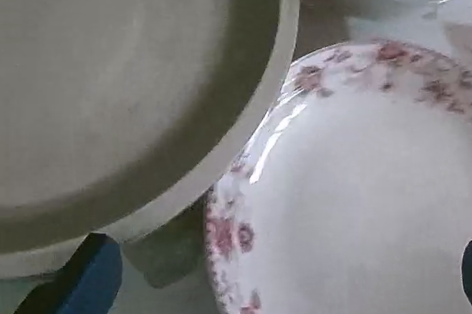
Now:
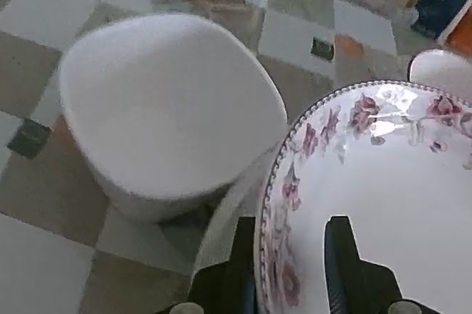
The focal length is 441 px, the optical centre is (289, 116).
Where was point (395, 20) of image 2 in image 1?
out of view
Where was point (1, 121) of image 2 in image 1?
out of view
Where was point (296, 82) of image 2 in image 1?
out of view
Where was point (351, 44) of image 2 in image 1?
out of view
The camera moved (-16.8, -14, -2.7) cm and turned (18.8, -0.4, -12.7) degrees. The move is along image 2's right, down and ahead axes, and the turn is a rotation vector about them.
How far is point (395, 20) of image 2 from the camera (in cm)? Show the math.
In image 1: out of view, so can't triangulate
Depth ≈ 45.3 cm
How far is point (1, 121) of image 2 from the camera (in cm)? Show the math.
In image 1: out of view, so can't triangulate
Depth ≈ 22.5 cm
